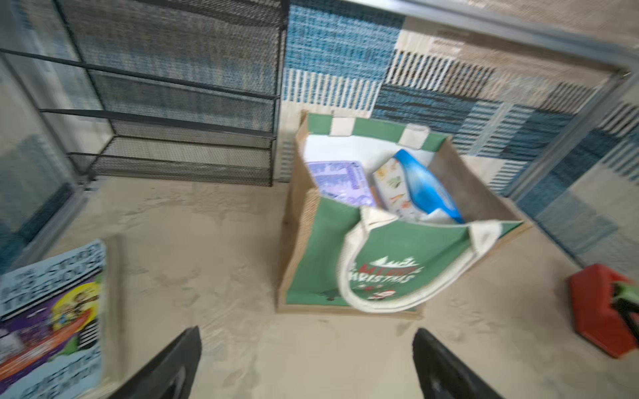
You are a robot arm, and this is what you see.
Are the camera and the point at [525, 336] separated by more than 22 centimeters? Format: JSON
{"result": true}
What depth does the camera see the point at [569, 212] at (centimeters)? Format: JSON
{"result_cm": 56.2}
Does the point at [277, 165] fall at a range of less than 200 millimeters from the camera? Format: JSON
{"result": false}
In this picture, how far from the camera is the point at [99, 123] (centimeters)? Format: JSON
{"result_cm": 45.1}
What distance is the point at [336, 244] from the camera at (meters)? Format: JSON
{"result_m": 0.245}
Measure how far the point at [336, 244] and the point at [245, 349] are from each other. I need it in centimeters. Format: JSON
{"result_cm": 19.9}
